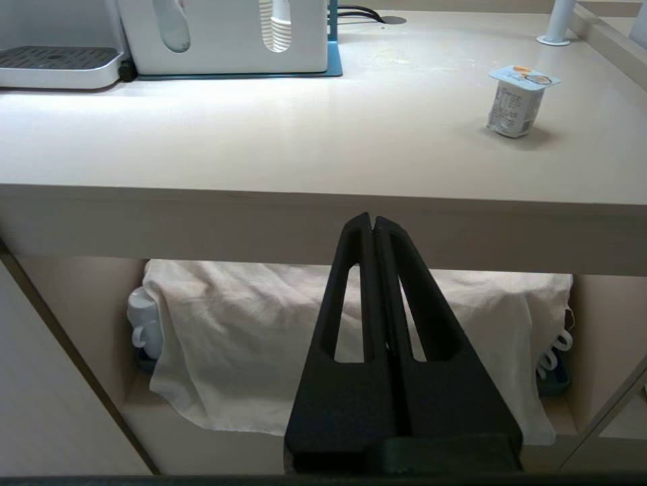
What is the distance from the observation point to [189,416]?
0.773m

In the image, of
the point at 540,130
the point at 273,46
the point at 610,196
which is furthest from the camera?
the point at 273,46

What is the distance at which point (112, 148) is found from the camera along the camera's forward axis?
0.492 metres

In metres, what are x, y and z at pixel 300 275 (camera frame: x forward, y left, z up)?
(0.766, 0.038, -0.056)

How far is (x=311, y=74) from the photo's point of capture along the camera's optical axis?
2.136 ft

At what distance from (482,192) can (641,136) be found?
0.248 m

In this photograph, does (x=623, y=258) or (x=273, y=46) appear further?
(x=273, y=46)

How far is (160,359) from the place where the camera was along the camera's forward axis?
77.9 cm

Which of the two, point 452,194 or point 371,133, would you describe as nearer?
point 452,194

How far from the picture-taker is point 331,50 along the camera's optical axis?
0.720 meters

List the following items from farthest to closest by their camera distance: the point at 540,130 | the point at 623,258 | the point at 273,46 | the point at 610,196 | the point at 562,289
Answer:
the point at 562,289 → the point at 273,46 → the point at 540,130 → the point at 623,258 → the point at 610,196

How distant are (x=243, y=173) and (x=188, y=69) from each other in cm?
28.5

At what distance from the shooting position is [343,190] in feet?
1.391

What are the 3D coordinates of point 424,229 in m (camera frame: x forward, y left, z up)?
(0.441, -0.102, 0.013)

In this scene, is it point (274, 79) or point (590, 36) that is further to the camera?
point (590, 36)

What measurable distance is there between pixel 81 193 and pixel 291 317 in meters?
0.399

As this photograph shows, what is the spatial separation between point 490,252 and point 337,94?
30.0 centimetres

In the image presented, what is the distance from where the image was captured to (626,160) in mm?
463

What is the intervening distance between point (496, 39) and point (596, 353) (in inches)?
22.35

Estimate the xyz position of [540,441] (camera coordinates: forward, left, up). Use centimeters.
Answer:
(74.5, -37.8, -34.5)

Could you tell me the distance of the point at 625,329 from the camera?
0.629m

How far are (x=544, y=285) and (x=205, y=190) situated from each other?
1.842 ft

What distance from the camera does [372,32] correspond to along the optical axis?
819 mm
